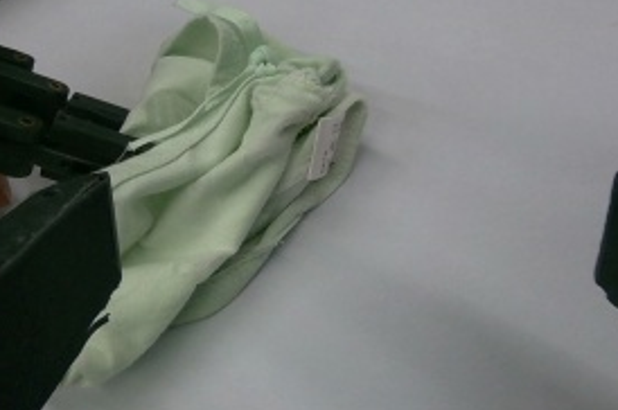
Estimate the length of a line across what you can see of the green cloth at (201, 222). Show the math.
Real span ≈ 10.9 cm
Opposite edges: (140, 355), (283, 48)
Apparent span = √((283 − 140)² + (355 − 48)²) = 339 px
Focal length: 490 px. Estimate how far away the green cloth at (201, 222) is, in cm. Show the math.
Distance from the camera = focal length × real span / apparent span = 490 × 10.9 / 339 = 15.8 cm
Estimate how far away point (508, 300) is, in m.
0.134
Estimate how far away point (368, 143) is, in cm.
18.4
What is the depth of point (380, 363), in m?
0.131
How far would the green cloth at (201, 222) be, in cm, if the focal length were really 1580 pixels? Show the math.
Distance from the camera = focal length × real span / apparent span = 1580 × 10.9 / 339 = 50.8 cm
